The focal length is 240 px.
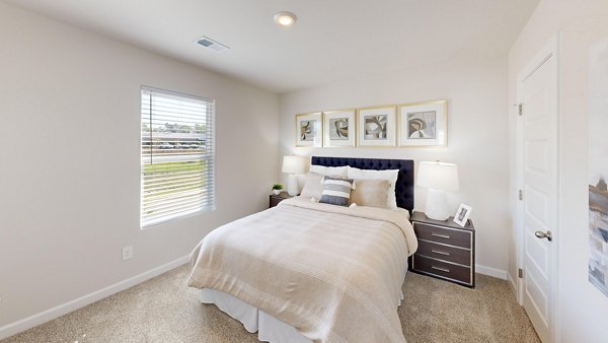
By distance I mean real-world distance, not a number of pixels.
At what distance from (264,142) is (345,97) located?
1504 mm

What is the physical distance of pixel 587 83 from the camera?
115cm

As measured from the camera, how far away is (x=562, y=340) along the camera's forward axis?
139 centimetres

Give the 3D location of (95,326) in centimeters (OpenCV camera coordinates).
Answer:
(-165, 122, 186)

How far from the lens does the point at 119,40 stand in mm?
2283

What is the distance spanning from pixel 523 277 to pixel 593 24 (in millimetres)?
1966

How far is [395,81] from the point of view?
3156mm

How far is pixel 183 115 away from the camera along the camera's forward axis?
2889 millimetres

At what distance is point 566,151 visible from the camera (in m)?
1.34

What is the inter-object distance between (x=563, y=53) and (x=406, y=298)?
7.05 ft

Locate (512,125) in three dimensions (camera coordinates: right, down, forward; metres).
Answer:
(2.13, -0.47, 2.41)

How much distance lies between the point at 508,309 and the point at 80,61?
14.2 feet

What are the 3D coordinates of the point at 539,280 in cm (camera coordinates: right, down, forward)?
(173, 80, 173)

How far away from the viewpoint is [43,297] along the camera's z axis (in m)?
1.91

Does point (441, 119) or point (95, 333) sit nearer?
point (95, 333)

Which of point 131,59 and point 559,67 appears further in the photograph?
point 131,59

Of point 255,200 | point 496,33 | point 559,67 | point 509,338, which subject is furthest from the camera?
point 255,200

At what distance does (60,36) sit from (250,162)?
238 cm

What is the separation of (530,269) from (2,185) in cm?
411

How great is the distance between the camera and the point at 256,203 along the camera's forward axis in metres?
3.93

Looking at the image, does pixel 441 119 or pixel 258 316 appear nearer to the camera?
pixel 258 316

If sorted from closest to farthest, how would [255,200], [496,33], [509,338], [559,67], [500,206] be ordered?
[559,67] → [509,338] → [496,33] → [500,206] → [255,200]

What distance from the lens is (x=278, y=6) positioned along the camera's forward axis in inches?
69.3
